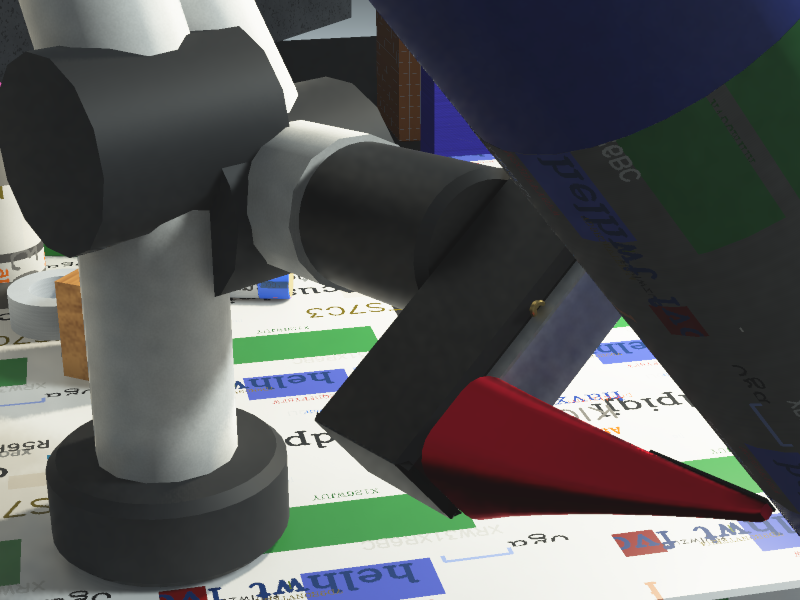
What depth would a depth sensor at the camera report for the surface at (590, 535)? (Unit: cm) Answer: 56.1
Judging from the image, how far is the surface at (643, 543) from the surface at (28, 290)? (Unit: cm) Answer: 36.2
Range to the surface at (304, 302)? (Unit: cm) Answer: 78.4
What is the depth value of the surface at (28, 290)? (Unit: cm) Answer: 75.0
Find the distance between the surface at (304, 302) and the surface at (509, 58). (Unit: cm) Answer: 57.5
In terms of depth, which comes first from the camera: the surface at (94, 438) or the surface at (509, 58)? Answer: surface at (509, 58)
